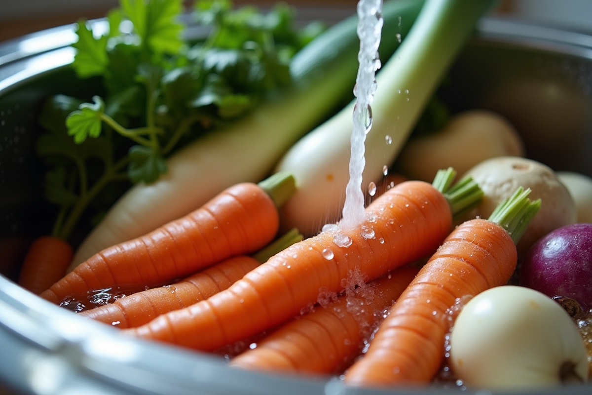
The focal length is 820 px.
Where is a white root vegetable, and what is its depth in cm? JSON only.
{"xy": [460, 145], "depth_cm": 49.3}
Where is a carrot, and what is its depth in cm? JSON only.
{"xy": [319, 266], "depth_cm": 37.0}
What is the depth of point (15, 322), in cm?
30.4
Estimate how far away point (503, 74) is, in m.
0.53
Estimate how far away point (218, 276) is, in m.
0.40
